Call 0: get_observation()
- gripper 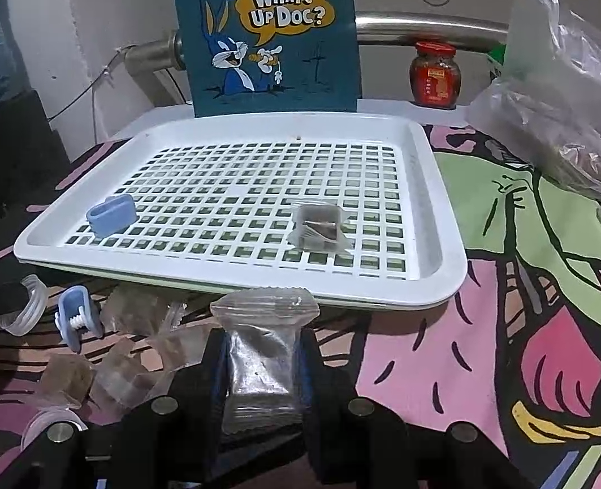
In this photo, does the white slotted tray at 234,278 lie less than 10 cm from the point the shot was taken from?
no
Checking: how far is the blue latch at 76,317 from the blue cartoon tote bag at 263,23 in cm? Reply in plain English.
Straight-line distance, the blue latch at 76,317 to the blue cartoon tote bag at 263,23: 45.5 cm.
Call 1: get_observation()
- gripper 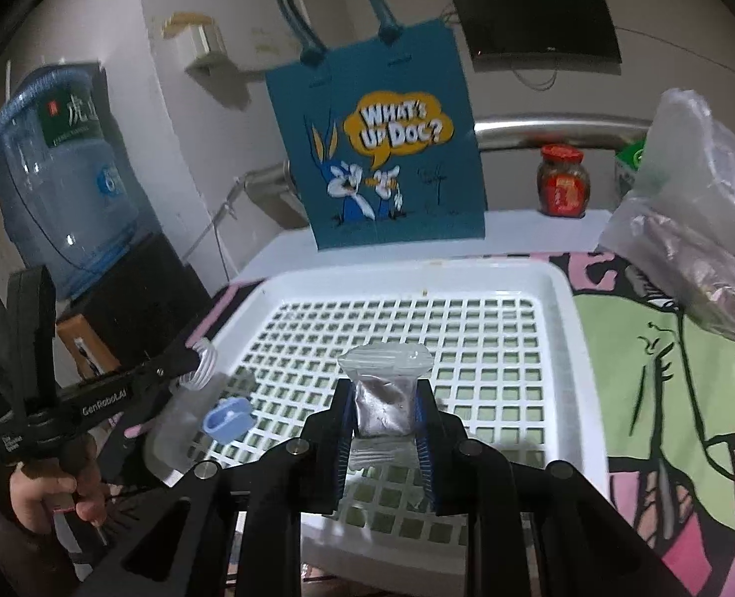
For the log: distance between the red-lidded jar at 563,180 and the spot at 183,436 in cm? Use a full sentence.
The distance separating the red-lidded jar at 563,180 and the spot at 183,436 is roughly 53.0 cm.
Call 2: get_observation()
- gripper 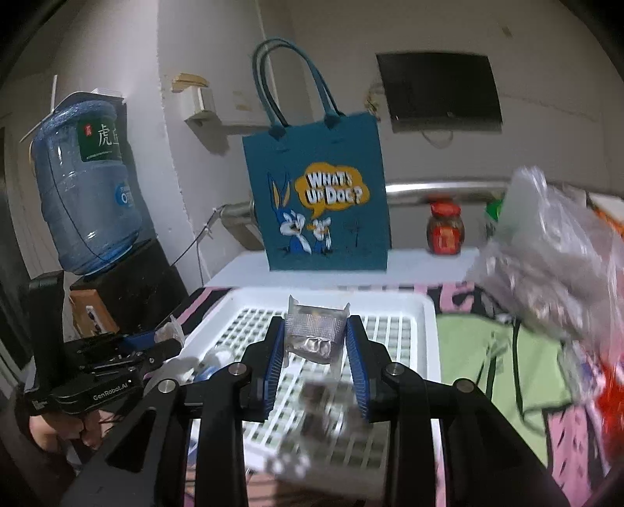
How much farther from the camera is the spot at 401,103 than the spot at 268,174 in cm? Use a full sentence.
From the viewpoint, the spot at 401,103 is farther than the spot at 268,174 by approximately 70.7 cm.
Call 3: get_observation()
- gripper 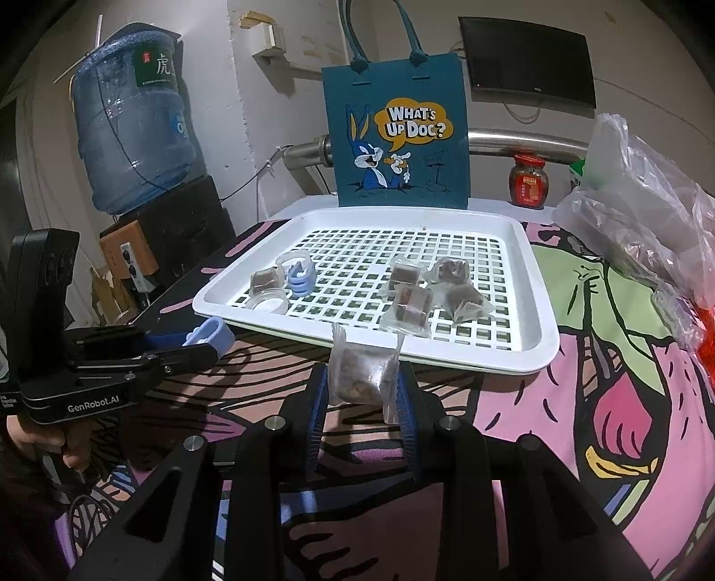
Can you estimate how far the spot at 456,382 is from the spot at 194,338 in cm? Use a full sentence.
The real-world distance between the spot at 194,338 and the spot at 456,382 is approximately 19.2 cm.
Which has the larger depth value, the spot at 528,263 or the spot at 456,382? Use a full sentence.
Of the two, the spot at 528,263 and the spot at 456,382, the farther is the spot at 528,263.
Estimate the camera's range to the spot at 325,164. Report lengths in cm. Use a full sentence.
Seen from the camera, the spot at 325,164 lies at a depth of 58.7 cm.
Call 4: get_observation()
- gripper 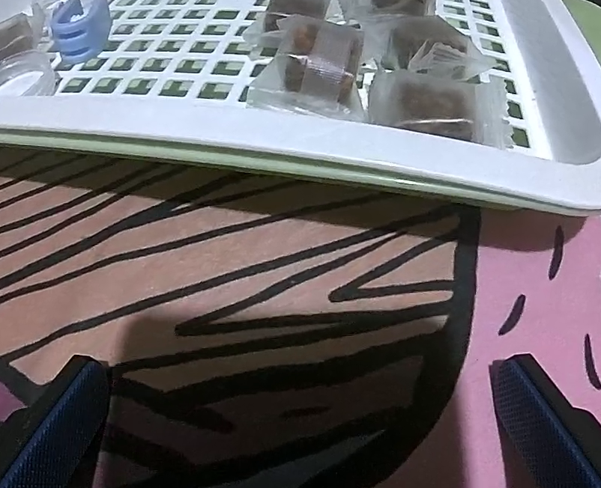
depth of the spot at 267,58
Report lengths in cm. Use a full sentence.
Relative to the camera, the spot at 267,58 sits at a depth of 17.5 cm.
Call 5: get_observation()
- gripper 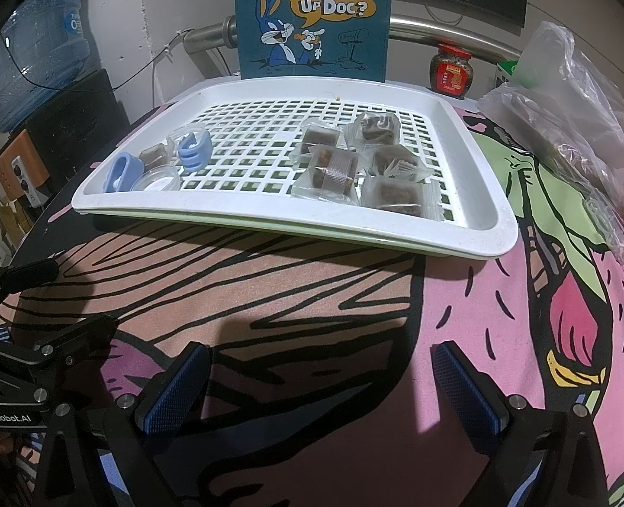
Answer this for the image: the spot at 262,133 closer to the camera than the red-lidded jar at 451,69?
yes
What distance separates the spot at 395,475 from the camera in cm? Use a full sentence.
The range from the camera to the spot at 395,475 is 7.4 cm.
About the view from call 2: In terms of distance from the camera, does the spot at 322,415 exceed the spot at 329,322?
yes
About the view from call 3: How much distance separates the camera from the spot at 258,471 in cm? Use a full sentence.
The distance between the lens and the spot at 258,471 is 5.7 cm.
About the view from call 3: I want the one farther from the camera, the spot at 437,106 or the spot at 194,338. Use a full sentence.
Between the spot at 437,106 and the spot at 194,338, the more distant from the lens is the spot at 437,106.
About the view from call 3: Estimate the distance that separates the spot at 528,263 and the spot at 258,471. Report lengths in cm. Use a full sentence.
The distance separating the spot at 528,263 and the spot at 258,471 is roughly 25.3 cm.
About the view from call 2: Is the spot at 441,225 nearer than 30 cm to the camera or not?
no
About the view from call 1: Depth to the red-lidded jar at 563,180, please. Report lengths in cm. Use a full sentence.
The distance from the camera to the red-lidded jar at 563,180 is 33.5 cm.
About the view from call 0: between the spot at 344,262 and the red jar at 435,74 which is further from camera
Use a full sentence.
Of the spot at 344,262 and the red jar at 435,74, the one sitting further away is the red jar at 435,74.
